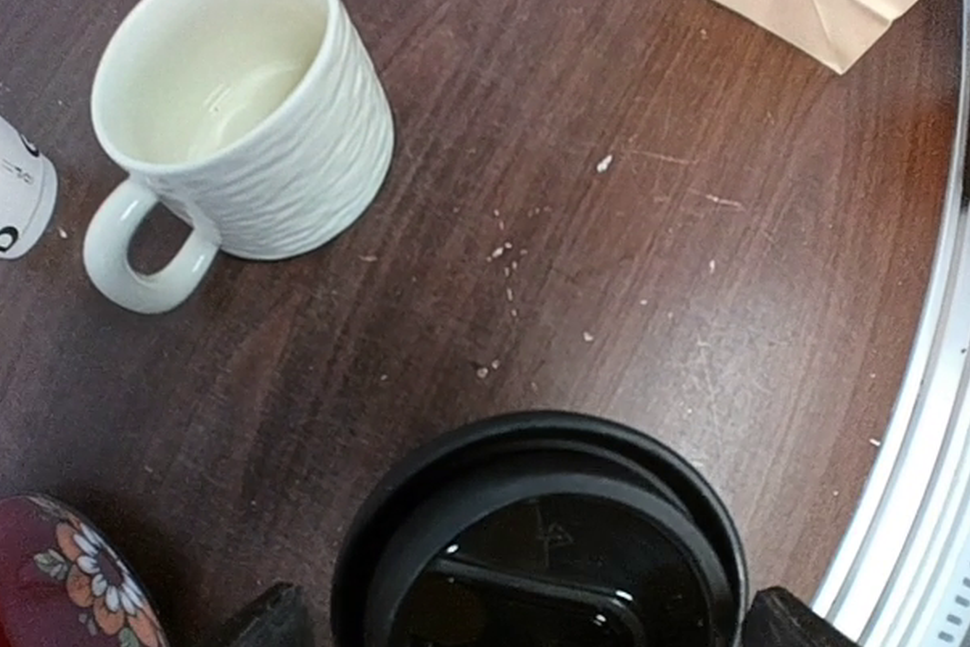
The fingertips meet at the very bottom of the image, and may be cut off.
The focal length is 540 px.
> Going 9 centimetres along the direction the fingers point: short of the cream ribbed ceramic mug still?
Yep
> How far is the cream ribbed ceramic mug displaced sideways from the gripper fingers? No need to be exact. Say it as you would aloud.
Thirteen centimetres to the left
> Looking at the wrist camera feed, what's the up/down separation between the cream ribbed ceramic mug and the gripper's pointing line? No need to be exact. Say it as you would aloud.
Ten centimetres up
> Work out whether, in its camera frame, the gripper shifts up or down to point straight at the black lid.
Up
